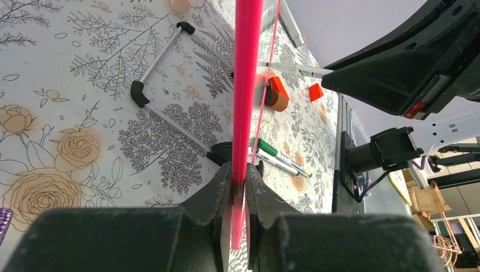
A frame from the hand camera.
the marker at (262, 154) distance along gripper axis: 4.5 in
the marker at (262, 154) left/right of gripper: right
